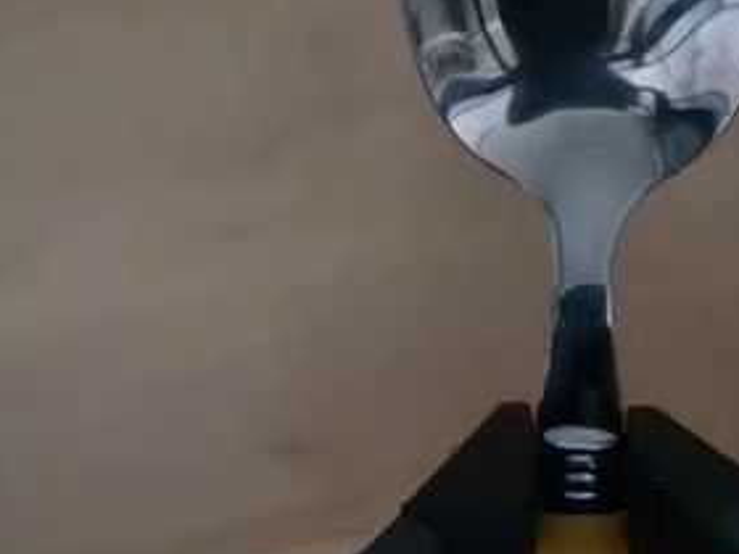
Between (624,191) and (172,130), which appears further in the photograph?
(172,130)

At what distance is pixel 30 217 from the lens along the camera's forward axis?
149 mm

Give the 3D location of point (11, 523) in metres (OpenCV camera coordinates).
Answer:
(-0.060, 0.042, 0.156)

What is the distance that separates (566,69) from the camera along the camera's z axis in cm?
9.4

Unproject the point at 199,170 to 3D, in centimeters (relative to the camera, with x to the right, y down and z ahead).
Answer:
(-2.6, -1.7, 14.3)

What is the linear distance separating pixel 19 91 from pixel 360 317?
6.5 cm

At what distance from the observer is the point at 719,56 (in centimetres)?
9.4

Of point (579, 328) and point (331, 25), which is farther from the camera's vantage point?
point (331, 25)

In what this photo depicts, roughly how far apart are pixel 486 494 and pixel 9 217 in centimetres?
10.4

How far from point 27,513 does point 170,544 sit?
0.03 m

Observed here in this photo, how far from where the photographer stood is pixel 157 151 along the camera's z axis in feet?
0.47

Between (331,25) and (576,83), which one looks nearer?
(576,83)

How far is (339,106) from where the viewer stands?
138mm

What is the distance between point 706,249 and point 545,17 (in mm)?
54

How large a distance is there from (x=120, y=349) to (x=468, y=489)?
0.284 ft

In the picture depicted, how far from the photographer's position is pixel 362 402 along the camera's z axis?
14.2cm

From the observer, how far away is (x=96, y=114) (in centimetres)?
14.5

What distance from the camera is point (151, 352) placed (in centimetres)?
14.8

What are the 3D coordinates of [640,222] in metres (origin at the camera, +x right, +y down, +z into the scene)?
(0.043, -0.009, 0.130)

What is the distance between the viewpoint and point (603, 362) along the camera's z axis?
95 millimetres
